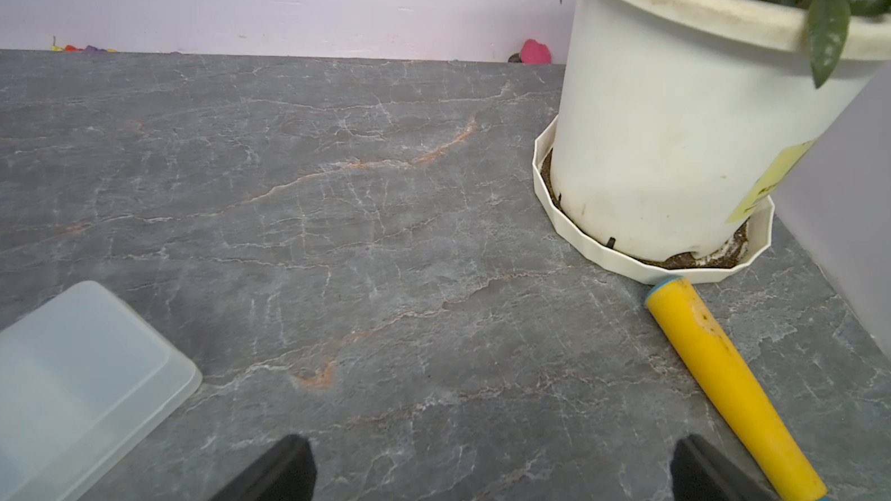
> Do you disagree or agree: the gripper isn't to the left of the yellow label near (776, 179) in the wrist camera image.
disagree
> If a printed copy of the photo were rotated by 180 degrees once, where would the garden fork near (729, 396) be, left or right?
left
> To move the plant pot near (658, 120) closer to the middle of the picture, which way would it have to go, right or left?
left
> Would at least one of these be false in the camera view: 'the garden fork near (729, 396) is left of the gripper', 'the gripper is right of the garden fork near (729, 396)'?
yes
